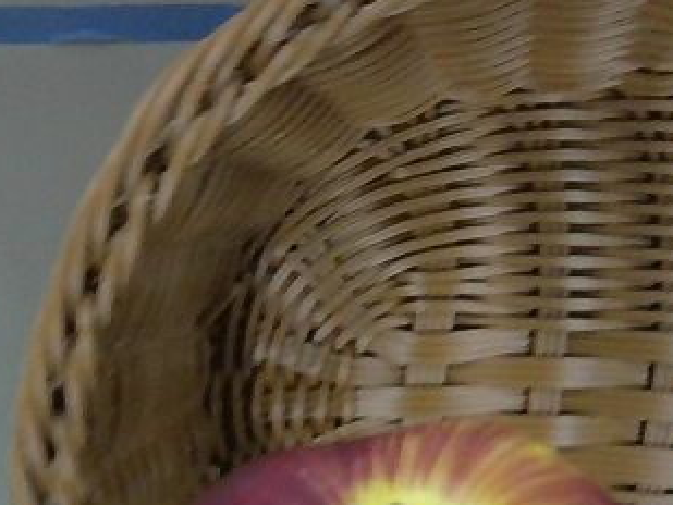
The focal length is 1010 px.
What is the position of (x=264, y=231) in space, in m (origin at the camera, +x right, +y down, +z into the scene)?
(-0.019, -0.005, 0.269)

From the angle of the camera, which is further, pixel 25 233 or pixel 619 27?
pixel 25 233

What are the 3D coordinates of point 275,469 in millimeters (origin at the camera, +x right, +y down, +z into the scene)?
(-10, 35, 160)

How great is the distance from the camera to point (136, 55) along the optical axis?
0.900ft

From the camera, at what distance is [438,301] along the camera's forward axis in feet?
0.898

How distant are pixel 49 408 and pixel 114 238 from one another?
3.9 cm

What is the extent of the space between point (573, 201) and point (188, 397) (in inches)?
4.55

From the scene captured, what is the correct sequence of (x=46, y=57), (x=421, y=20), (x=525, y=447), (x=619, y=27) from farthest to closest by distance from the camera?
(x=46, y=57)
(x=619, y=27)
(x=421, y=20)
(x=525, y=447)

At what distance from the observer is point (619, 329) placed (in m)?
0.279

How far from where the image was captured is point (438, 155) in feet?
0.888

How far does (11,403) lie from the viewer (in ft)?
0.913

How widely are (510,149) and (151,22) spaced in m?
0.101

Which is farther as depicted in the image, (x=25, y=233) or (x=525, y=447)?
(x=25, y=233)

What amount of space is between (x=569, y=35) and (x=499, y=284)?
6.7cm

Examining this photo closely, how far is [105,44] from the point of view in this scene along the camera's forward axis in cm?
27.4

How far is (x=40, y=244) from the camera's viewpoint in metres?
0.276

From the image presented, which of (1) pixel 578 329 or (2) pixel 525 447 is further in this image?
(1) pixel 578 329

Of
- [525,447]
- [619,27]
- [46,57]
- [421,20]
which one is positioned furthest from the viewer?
[46,57]

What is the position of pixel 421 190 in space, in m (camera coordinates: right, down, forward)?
(0.023, -0.016, 0.271)

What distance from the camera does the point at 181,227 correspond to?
0.224m

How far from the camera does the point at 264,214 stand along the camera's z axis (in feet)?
0.868

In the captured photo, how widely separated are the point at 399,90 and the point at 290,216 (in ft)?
0.143

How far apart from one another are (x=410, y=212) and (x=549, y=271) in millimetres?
41
